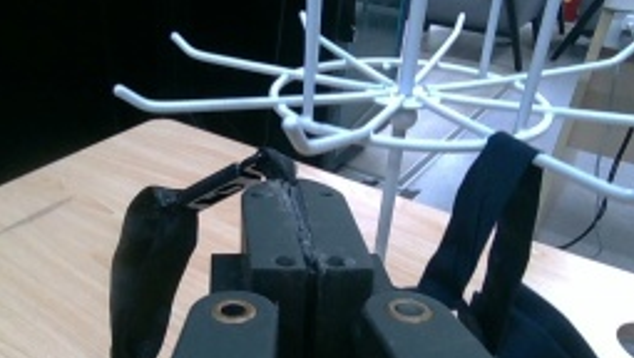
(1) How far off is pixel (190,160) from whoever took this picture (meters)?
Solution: 0.58 meters
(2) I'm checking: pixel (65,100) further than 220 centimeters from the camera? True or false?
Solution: False
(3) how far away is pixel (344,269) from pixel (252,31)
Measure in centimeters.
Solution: 138 centimeters
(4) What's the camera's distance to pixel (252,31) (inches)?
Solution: 55 inches
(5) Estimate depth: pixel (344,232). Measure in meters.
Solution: 0.09 meters
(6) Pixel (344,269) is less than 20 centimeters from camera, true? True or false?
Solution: True
